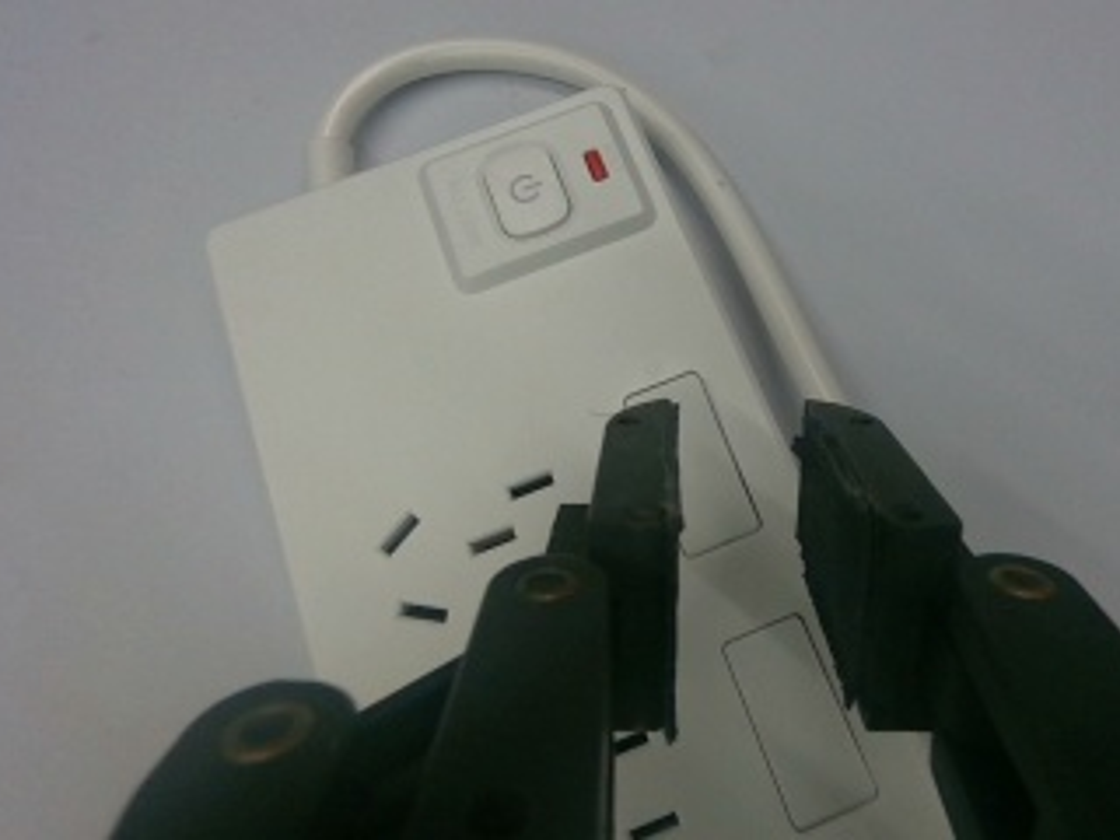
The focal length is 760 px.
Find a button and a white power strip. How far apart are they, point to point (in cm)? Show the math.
Button: pixel (526, 187), depth ≈ 14.1 cm
White power strip: pixel (467, 299), depth ≈ 13.8 cm
Gap across the image ≈ 2.4 cm
Depth gap = 14.1 - 13.8 = 0.3 cm
Distance = √(gap across the image² + depth gap²) = √(2.4² + 0.3²) = 2.4 cm
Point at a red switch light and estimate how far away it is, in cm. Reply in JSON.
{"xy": [593, 155], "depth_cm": 14.2}
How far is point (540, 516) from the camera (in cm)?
12.7
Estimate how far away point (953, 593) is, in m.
0.071
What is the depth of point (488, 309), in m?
0.138
